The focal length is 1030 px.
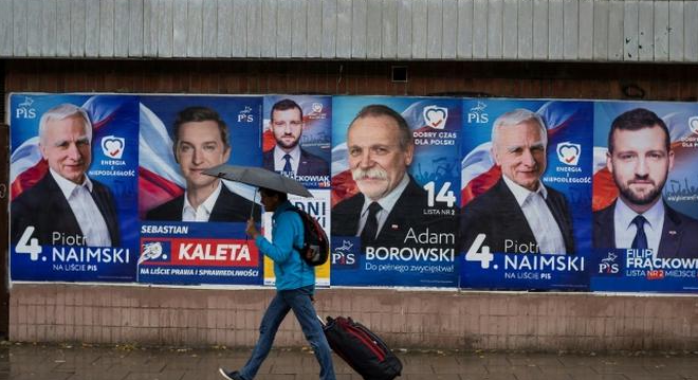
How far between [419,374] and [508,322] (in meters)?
1.51

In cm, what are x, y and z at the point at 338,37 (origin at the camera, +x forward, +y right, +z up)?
(1068, -10, 158)

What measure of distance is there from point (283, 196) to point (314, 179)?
2091mm

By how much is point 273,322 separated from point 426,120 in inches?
124

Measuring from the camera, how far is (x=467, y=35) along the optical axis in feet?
34.8

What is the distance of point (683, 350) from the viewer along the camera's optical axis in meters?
10.8

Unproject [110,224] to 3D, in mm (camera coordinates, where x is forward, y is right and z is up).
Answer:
(11167, -2569, -376)

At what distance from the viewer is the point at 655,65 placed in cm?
1084

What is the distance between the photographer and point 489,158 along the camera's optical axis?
1092 cm

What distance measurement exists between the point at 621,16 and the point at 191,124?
464 centimetres

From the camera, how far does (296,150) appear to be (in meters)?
11.0

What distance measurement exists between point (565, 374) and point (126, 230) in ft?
15.9

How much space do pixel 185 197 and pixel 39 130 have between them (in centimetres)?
175

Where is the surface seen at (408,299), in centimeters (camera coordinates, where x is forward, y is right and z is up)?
(1089, 63, -115)

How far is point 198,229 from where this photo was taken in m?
11.1

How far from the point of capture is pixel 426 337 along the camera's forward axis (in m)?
10.9

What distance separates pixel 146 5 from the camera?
1083 centimetres

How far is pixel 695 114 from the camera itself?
427 inches
